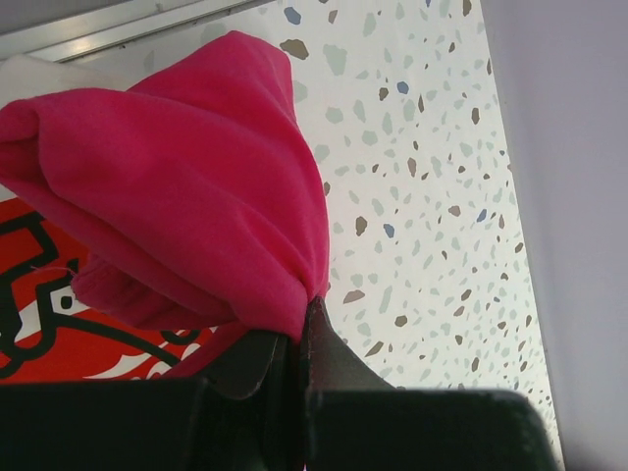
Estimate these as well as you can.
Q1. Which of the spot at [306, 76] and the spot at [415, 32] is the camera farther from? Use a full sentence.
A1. Between the spot at [306, 76] and the spot at [415, 32], the one lying at greater depth is the spot at [415, 32].

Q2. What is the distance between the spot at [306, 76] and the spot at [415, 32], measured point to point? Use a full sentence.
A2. The distance from the spot at [306, 76] to the spot at [415, 32] is 13.8 cm.

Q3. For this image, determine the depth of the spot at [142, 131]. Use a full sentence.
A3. The image puts the spot at [142, 131] at a depth of 11.7 cm.

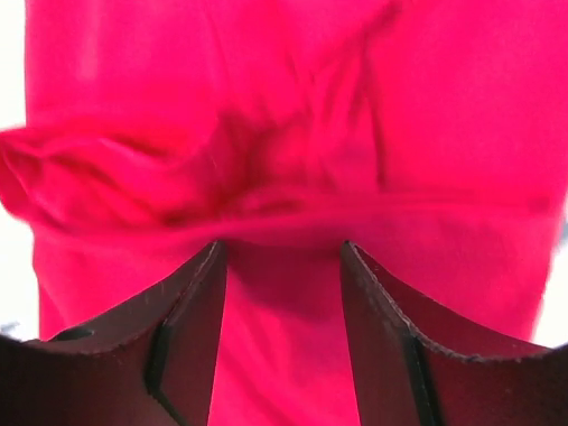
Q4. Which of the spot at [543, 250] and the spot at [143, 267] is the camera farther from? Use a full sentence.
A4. Between the spot at [543, 250] and the spot at [143, 267], the one lying at greater depth is the spot at [143, 267].

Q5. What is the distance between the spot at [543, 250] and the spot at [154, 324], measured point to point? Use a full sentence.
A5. The distance from the spot at [543, 250] to the spot at [154, 324] is 13.8 cm.

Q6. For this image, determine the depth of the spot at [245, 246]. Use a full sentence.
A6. The image puts the spot at [245, 246] at a depth of 17.2 cm.

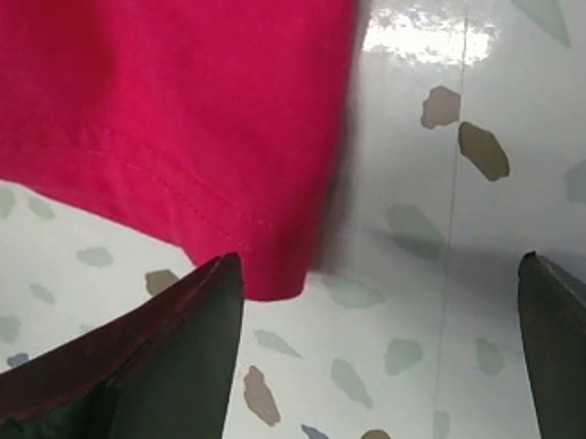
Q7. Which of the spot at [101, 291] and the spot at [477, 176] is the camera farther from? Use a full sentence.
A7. Between the spot at [101, 291] and the spot at [477, 176], the one lying at greater depth is the spot at [101, 291].

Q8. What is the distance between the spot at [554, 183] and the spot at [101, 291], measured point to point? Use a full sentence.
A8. The distance from the spot at [554, 183] to the spot at [101, 291] is 15.4 cm.

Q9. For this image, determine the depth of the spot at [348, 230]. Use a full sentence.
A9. The image puts the spot at [348, 230] at a depth of 17.0 cm.

